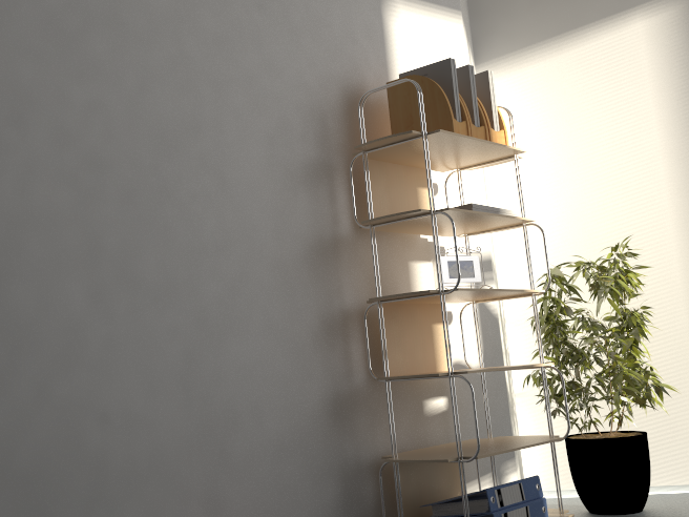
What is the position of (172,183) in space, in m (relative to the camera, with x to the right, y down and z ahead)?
(-0.48, -0.21, 2.57)

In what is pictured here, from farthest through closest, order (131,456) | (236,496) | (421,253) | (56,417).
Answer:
(421,253) > (236,496) > (131,456) > (56,417)

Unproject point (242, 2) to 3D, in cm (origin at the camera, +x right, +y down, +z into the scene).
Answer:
(-32, -81, 291)

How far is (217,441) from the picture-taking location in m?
2.57

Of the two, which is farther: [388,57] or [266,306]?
[388,57]

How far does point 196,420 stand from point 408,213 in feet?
2.98

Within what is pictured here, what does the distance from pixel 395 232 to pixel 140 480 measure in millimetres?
1411

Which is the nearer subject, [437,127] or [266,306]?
[266,306]

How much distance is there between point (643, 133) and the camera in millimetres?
4592

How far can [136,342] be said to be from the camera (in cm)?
240

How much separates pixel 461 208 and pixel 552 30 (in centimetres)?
199

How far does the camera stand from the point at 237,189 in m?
2.78

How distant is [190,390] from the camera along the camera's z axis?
2.52 m

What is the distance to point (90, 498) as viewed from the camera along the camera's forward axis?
223 cm

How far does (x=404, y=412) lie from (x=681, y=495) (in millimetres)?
1731

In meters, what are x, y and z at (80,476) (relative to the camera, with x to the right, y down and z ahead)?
(-0.63, 0.52, 2.21)

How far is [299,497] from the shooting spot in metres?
2.80

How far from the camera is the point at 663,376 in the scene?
14.7ft

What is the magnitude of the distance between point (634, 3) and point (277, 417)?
3.03m

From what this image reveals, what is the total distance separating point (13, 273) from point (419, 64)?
6.71 feet

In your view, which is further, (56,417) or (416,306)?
(416,306)

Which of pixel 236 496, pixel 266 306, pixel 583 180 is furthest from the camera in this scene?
pixel 583 180

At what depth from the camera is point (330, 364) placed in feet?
9.82
